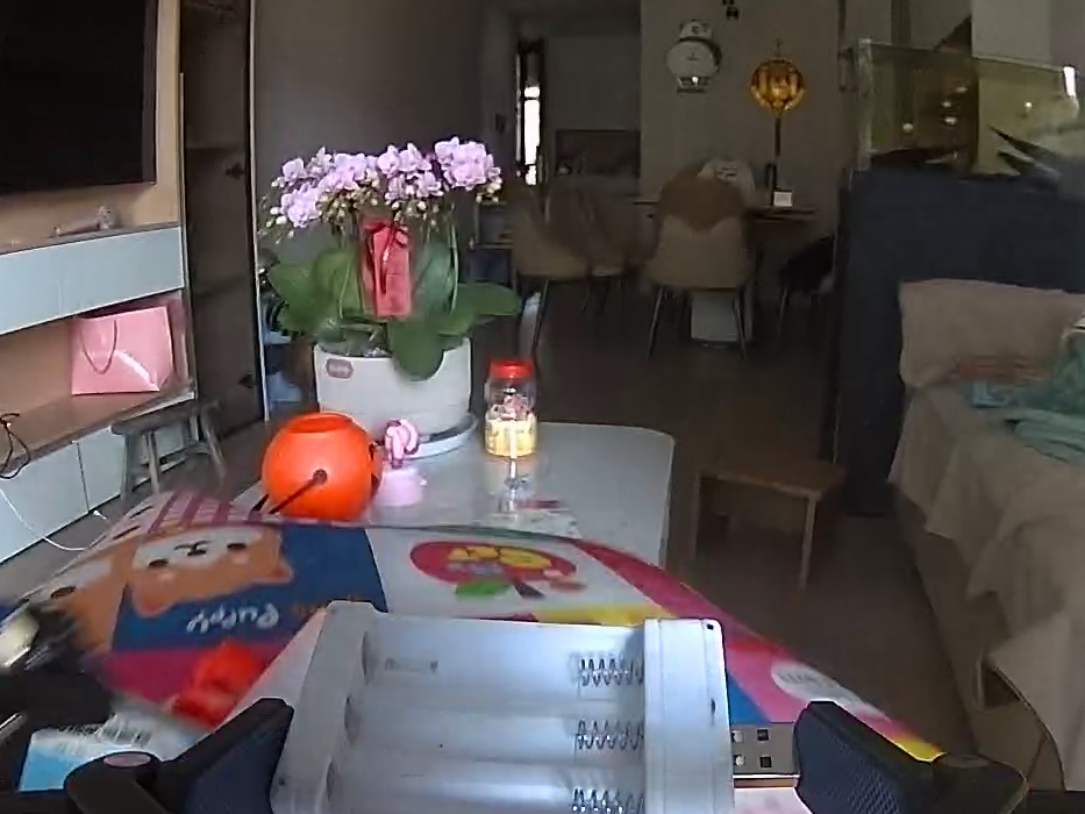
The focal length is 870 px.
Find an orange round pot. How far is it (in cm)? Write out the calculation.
Position in the image: (319, 462)
Endpoints: (261, 466), (379, 466)
Size in the image = 379 - 261 = 118 px
Physical size ~ 14.7 cm
Depth = focal length * physical size / size in the image = 870 * 14.7 / 118 = 108.4 cm
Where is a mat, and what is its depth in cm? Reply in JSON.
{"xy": [487, 569], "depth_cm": 65.3}
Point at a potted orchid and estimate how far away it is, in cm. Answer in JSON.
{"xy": [391, 385], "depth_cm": 124.3}
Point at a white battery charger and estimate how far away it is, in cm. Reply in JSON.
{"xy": [508, 743], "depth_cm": 11.9}
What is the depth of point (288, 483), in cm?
100.0
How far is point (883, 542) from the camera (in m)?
1.926
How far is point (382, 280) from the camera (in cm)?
126.3
